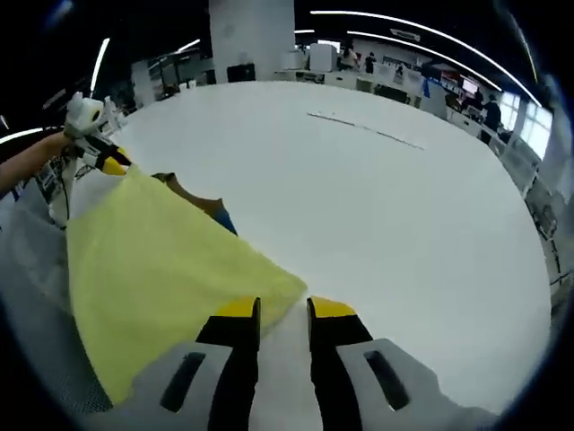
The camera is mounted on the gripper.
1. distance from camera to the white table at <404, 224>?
171 mm, roughly.
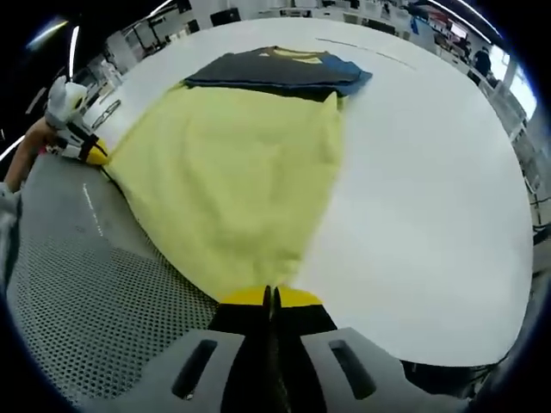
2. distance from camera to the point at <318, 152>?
152 mm, roughly.
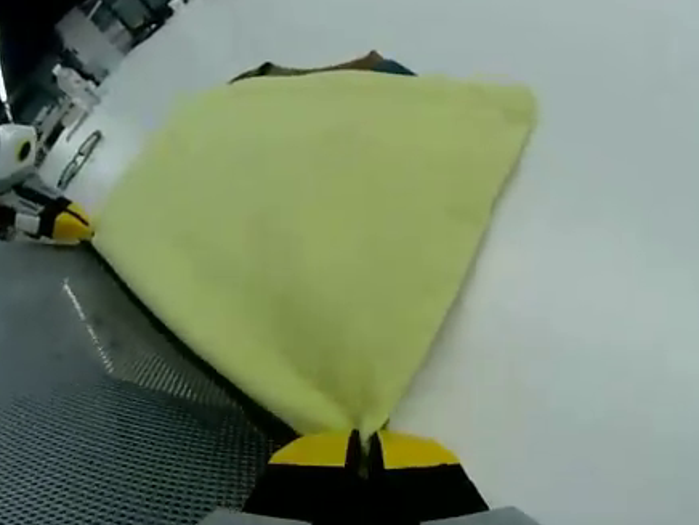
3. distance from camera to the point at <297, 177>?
181 mm, roughly.
